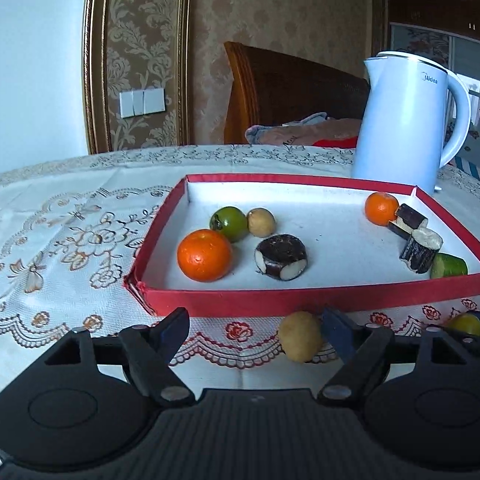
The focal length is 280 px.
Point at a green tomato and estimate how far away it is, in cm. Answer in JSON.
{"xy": [227, 220], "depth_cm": 24.7}
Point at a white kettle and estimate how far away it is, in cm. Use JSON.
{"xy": [402, 130], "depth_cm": 34.2}
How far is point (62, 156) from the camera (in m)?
0.71
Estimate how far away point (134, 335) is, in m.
0.09
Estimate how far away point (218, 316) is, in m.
0.18
